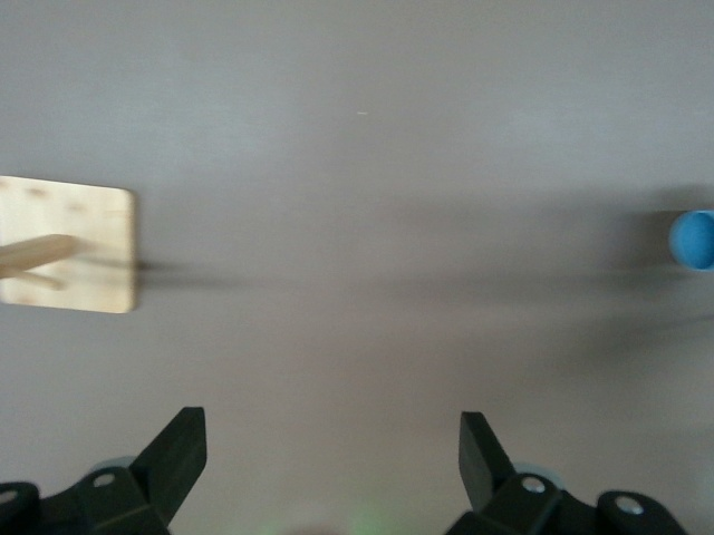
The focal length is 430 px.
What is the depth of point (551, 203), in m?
0.566
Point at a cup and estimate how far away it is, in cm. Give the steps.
Pixel: (694, 236)
Edges: (691, 211), (691, 269)
Size in pixels = 269 - 211 = 58 px
True size ≈ 7.5 cm
Depth = focal length * true size / size in pixels = 430 * 7.5 / 58 = 55.6 cm
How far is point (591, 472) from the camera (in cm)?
67.0
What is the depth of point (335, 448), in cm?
63.5
